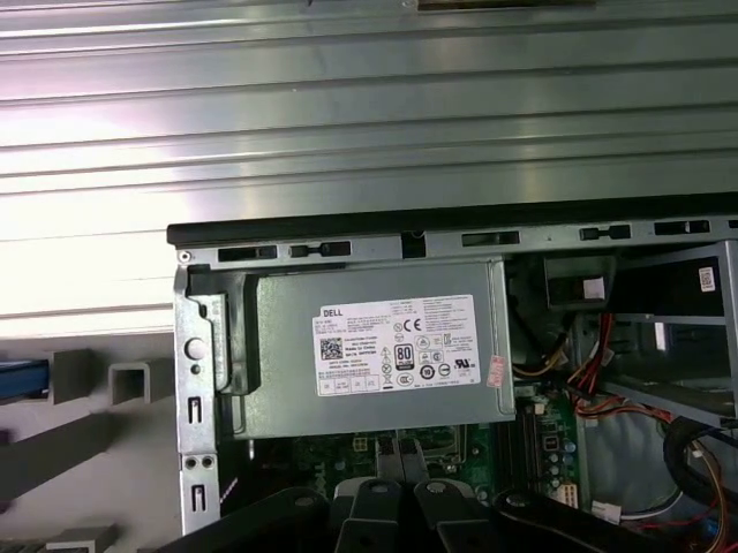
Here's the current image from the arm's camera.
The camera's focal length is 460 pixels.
camera range to the surface at (x=46, y=192) - 37.7 cm
the surface at (x=121, y=42) camera depth - 38.6 cm
camera depth of the surface at (x=600, y=76) - 39.2 cm
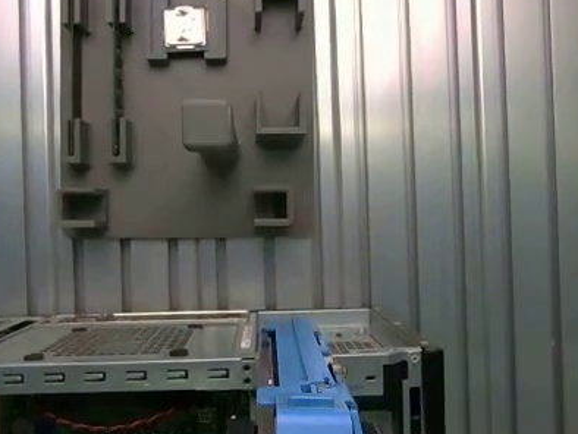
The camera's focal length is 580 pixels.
camera range to the surface at (x=575, y=88) - 49.8 cm
the surface at (x=125, y=175) camera depth - 47.0 cm
camera depth of the surface at (x=99, y=229) - 46.9 cm
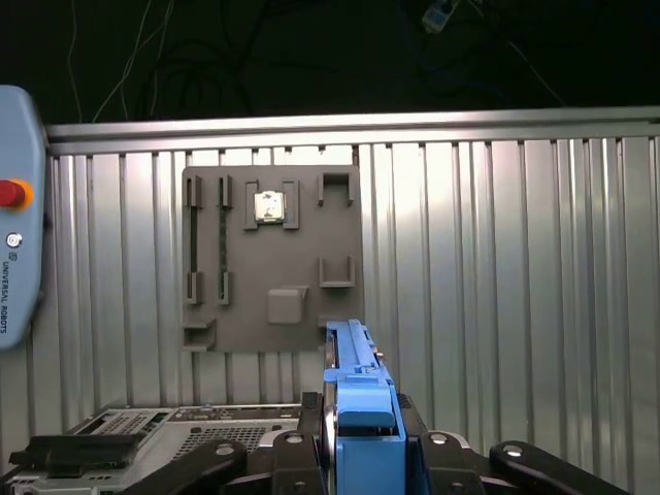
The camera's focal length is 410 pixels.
camera range to the surface at (x=455, y=68) - 133.0 cm
the surface at (x=444, y=239) camera depth - 48.8 cm
camera depth of the surface at (x=366, y=386) - 13.3 cm
